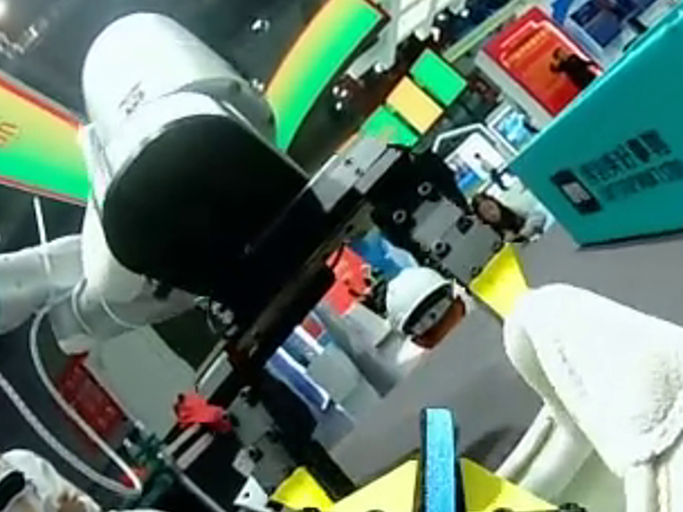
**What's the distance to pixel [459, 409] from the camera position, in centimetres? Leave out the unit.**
46.1

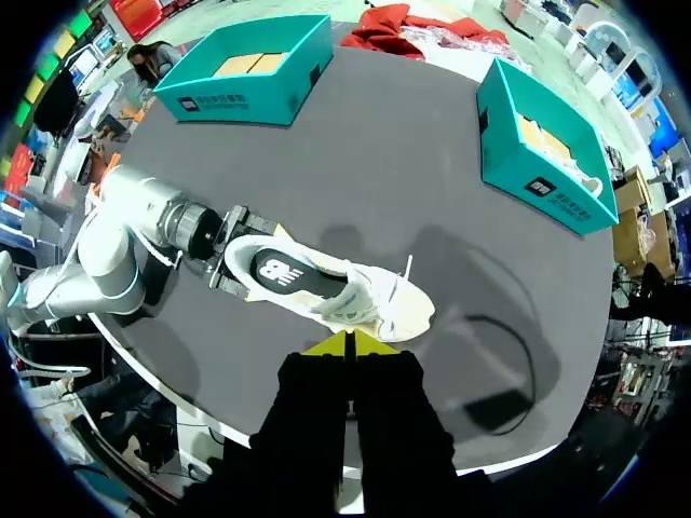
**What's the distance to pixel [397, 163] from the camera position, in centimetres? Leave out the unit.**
39.1

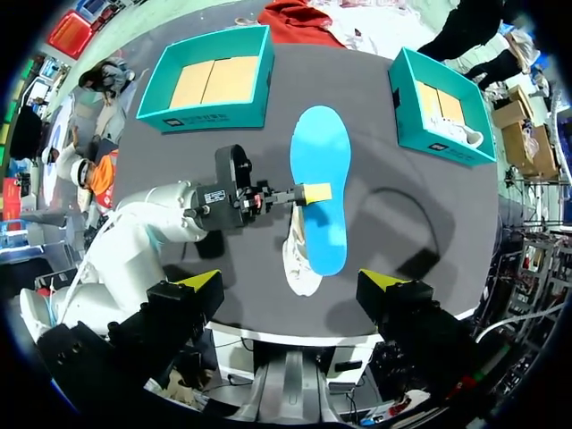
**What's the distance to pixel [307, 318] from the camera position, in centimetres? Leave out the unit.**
49.2

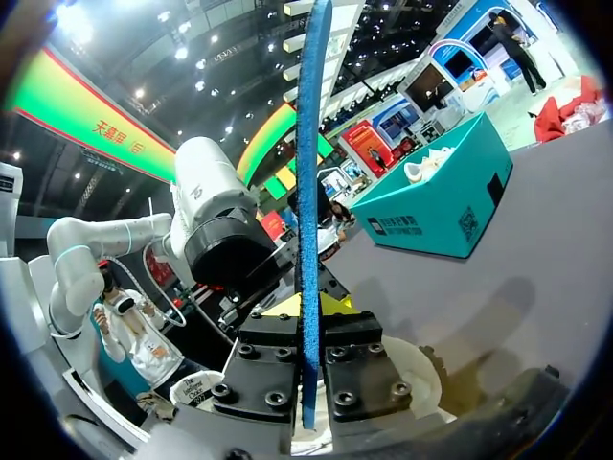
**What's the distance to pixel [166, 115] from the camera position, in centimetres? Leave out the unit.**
431.4

